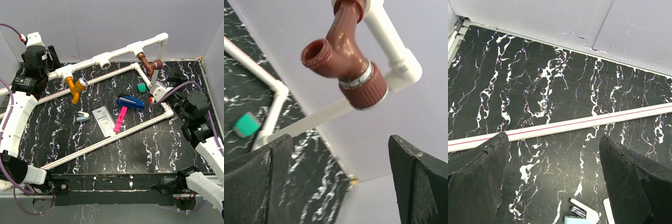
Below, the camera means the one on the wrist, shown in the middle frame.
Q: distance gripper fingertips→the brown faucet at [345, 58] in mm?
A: 57
